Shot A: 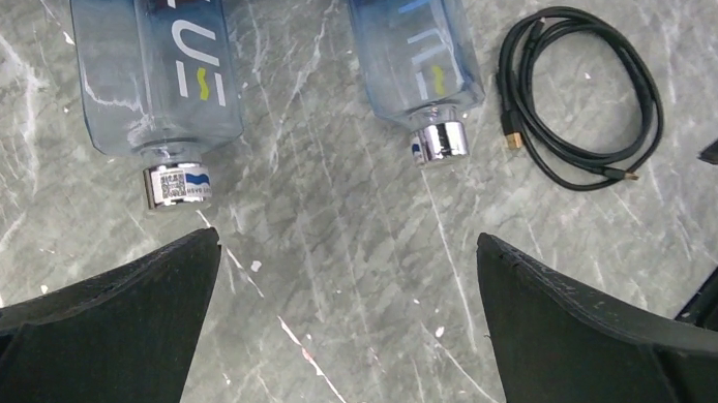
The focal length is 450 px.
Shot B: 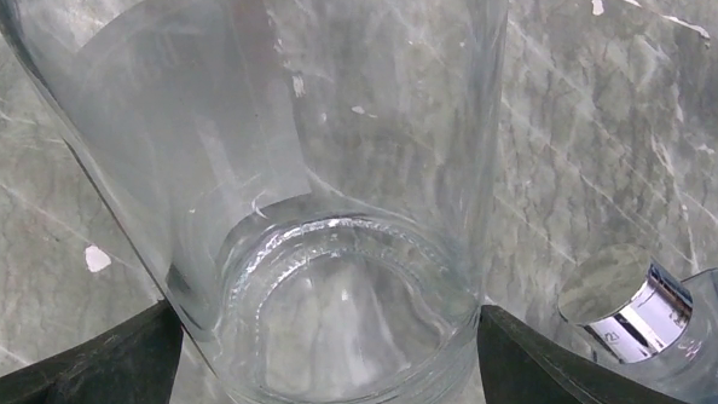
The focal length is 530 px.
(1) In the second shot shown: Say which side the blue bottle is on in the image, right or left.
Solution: Right.
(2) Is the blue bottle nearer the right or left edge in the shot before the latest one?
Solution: Left.
